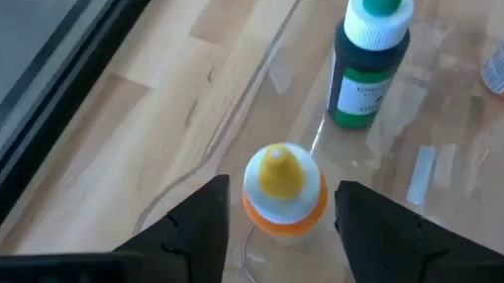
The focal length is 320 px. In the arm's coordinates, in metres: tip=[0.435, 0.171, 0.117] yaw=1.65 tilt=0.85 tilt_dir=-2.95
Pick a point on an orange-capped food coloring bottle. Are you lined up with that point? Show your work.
Orange-capped food coloring bottle: pixel (282, 186)
Where the gripper would land if it went straight down: (287, 190)
Offset right in the image ≈ -0.001 m
Offset up in the image ≈ -0.001 m
Image right, in the arm's axes = (cos(yaw), sin(yaw)) = (cos(1.65), sin(1.65)) = (-0.079, 0.997)
Image up, in the arm's axes = (-sin(yaw), cos(yaw)) = (-0.997, -0.079)
Move = offset right × image right + offset up × image up = -0.001 × (-0.079, 0.997) + (-0.001) × (-0.997, -0.079) = (0.001, -0.001) m
Target = tip + move = (0.435, 0.171) + (0.001, -0.001) = (0.436, 0.170) m
Distance to move = √(0.001² + (-0.001)²) = 0.001 m
Lined up (within 0.02 m)? 0.001 < 0.02, so yes
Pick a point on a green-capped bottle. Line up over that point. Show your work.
Green-capped bottle: pixel (371, 47)
Where the gripper would land if it went straight down: (287, 190)
Offset right in the image ≈ 0.040 m
Offset up in the image ≈ 0.065 m
Image right, in the arm's axes = (cos(yaw), sin(yaw)) = (cos(1.65), sin(1.65)) = (-0.079, 0.997)
Image up, in the arm's axes = (-sin(yaw), cos(yaw)) = (-0.997, -0.079)
Move = offset right × image right + offset up × image up = 0.040 × (-0.079, 0.997) + 0.065 × (-0.997, -0.079) = (-0.068, 0.035) m
Target = tip + move = (0.435, 0.171) + (-0.068, 0.035) = (0.367, 0.206) m
Distance to move = √((-0.068)² + 0.035²) = 0.076 m
Lined up before the move (within 0.02 m)? 0.076 ≥ 0.02, so no
